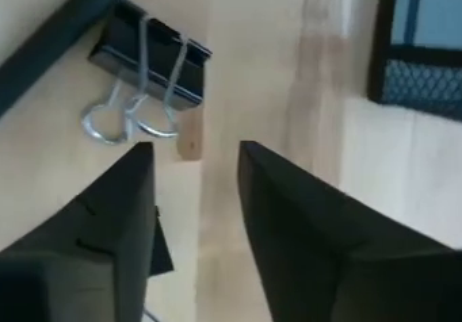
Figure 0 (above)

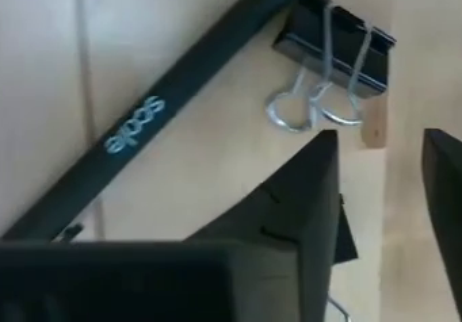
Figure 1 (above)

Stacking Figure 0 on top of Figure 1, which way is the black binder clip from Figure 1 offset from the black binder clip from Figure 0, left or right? right
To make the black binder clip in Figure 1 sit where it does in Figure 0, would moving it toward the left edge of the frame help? yes
